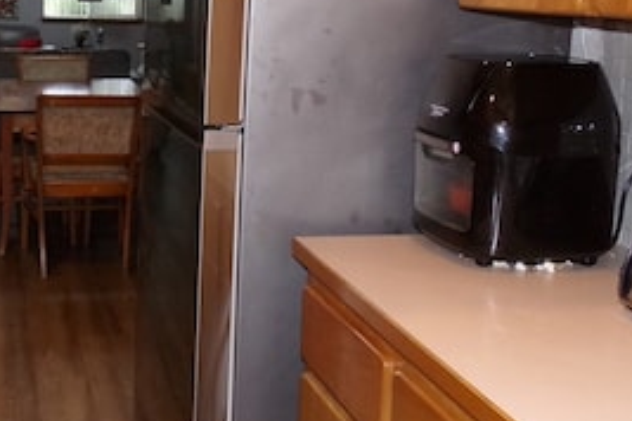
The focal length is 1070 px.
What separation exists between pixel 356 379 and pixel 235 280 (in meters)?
0.46

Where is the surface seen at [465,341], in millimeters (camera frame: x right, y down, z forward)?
(200, 178, 1529)

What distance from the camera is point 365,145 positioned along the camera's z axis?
2.15m

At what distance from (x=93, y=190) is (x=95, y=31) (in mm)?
7166

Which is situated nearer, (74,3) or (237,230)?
(237,230)

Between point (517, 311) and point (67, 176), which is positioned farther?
point (67, 176)

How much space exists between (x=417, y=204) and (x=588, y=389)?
0.74 meters

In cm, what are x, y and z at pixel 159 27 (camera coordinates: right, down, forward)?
(-37, -44, 251)

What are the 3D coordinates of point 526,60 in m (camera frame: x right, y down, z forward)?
(0.38, -0.27, 1.99)

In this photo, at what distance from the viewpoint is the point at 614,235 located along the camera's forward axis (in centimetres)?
199

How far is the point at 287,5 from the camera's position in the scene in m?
2.04

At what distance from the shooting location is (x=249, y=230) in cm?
212

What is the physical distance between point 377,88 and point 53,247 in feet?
11.5

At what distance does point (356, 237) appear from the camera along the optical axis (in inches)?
83.3

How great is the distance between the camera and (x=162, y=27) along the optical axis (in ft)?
8.12

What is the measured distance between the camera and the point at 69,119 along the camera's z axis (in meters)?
4.54

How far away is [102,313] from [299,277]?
7.63ft

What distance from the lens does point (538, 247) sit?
1900 millimetres

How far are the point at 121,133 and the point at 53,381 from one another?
1388 mm

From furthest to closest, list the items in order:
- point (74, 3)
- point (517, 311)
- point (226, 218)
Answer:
1. point (74, 3)
2. point (226, 218)
3. point (517, 311)

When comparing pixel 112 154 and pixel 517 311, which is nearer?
pixel 517 311

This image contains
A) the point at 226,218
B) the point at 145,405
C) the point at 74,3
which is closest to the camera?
the point at 226,218

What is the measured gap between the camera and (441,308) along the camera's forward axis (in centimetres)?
168
